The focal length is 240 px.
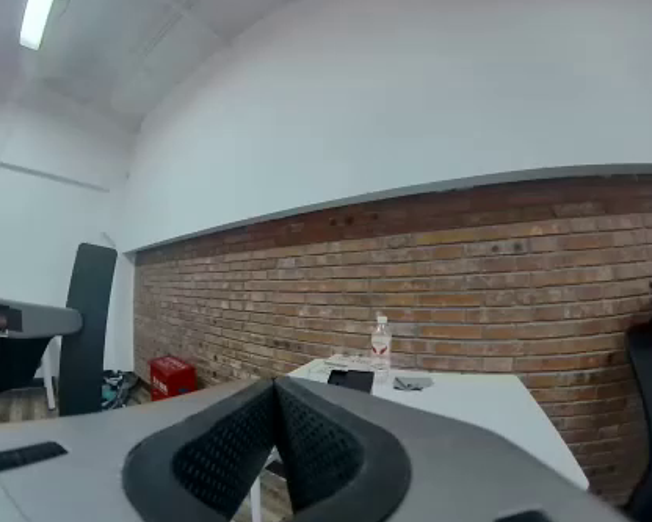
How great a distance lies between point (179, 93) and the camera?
1800mm

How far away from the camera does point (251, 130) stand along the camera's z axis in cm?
121.6

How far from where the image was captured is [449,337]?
0.846 m

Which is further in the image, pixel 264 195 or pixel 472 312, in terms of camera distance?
pixel 264 195

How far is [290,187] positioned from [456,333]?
906mm

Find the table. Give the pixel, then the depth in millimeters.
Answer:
[461, 402], 602 millimeters

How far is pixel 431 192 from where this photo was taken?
0.927 m

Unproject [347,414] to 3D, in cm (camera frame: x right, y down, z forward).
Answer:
(0.9, 5.4, 7.7)

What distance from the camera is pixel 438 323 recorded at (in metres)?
0.871

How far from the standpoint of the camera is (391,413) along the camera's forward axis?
0.079 meters

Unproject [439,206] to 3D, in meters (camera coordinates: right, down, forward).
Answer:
(0.450, -0.211, 0.911)

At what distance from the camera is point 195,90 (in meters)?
1.634

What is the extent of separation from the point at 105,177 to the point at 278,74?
2400 millimetres

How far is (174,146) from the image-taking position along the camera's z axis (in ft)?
5.395

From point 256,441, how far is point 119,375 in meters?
2.815

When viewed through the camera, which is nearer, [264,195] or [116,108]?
[264,195]

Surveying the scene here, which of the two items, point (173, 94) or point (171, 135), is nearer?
point (171, 135)

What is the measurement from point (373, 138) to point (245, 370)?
4.397 feet
